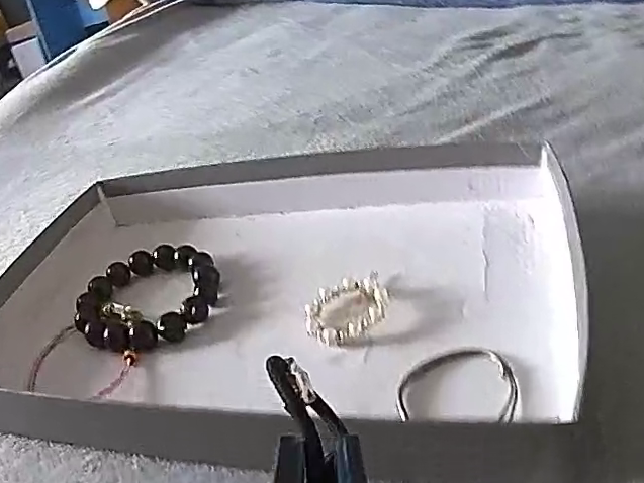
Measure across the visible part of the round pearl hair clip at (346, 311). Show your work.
Real size ≈ 4.0 cm
Endpoints: (308, 331), (387, 291)
Size in the image = sqrt((387 - 308)^2 + (331 - 291)^2) = 89 px
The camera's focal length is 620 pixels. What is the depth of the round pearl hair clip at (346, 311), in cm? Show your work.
Distance = focal length * real size / size in the image = 620 * 4.0 / 89 = 27.9 cm
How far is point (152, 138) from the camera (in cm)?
54.0
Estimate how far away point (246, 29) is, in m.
0.81
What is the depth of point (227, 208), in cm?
38.4
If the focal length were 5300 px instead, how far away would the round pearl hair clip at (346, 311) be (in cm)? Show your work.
Distance = focal length * real size / size in the image = 5300 * 4.0 / 89 = 238.2 cm
